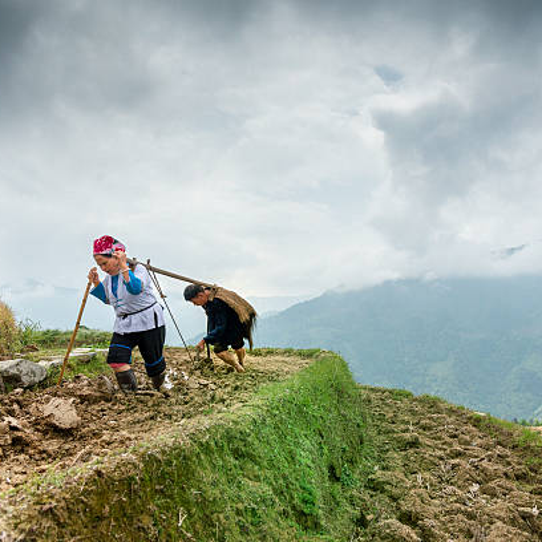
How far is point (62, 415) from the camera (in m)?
3.564
